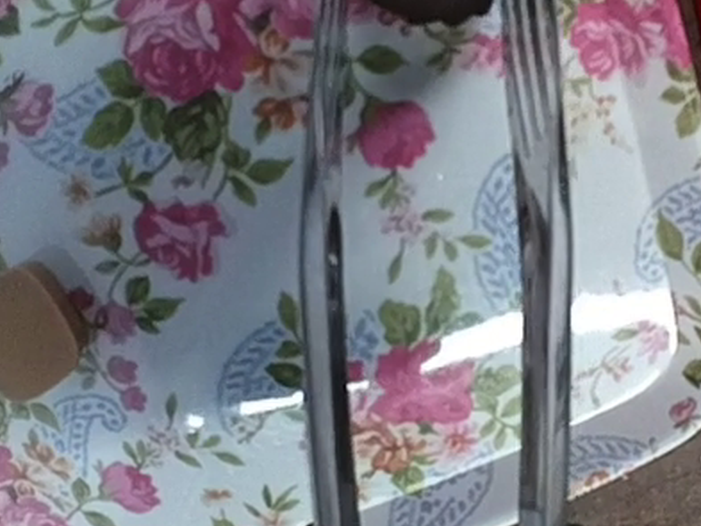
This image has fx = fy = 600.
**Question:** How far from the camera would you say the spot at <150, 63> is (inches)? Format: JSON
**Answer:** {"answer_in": 4.5}

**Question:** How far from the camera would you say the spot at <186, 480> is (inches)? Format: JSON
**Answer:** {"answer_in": 5.5}

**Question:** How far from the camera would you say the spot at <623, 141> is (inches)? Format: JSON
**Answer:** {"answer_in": 5.0}

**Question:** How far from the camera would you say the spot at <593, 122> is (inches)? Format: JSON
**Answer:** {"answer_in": 4.9}

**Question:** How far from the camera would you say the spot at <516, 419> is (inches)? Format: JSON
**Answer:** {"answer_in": 5.6}

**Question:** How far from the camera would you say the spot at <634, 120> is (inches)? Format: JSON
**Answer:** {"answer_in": 4.9}

